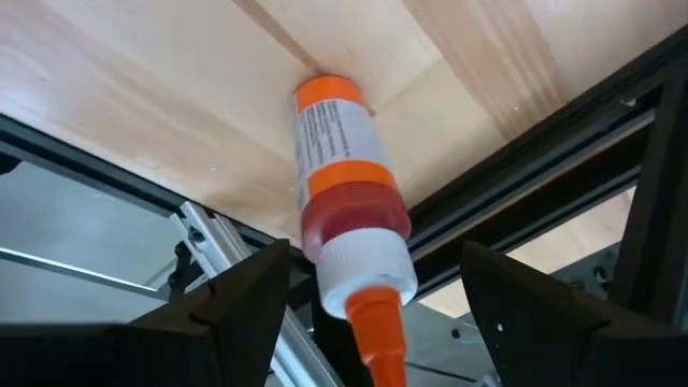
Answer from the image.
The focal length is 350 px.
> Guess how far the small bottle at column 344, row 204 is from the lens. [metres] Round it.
0.10
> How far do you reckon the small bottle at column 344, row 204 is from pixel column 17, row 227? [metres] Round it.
1.39
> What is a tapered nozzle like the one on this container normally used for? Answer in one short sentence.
It is used to squeeze out the contents in a controlled, narrow stream.
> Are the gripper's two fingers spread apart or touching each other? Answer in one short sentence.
The two fingers are spread apart.
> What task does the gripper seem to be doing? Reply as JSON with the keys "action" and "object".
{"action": "picking up or placing", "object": "bottle"}
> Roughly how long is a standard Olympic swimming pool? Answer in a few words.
50 metres
